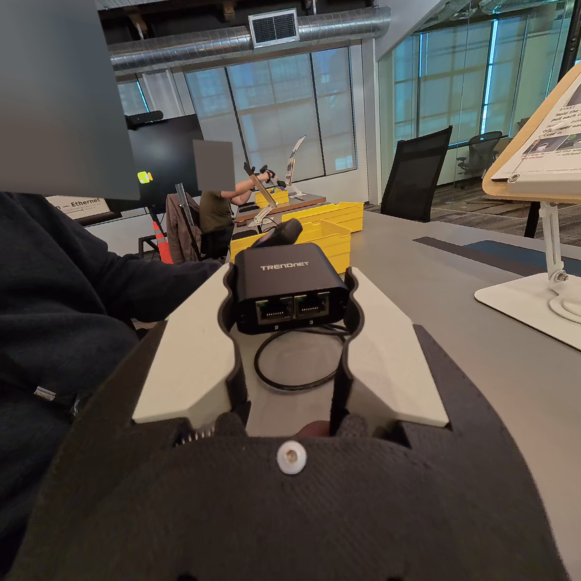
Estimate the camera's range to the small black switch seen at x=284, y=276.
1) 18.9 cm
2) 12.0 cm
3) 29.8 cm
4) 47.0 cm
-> 2) 12.0 cm
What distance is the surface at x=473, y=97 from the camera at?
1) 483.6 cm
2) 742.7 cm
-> 1) 483.6 cm
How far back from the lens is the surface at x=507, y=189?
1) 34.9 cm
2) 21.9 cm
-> 1) 34.9 cm
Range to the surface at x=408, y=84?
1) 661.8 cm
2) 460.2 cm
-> 2) 460.2 cm
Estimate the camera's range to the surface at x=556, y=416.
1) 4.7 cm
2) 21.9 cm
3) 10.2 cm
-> 2) 21.9 cm
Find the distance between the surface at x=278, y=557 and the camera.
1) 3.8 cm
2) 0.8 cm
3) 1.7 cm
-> 1) 3.8 cm
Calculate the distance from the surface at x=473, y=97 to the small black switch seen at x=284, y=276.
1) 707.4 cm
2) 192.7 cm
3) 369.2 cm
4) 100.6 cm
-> 1) 707.4 cm
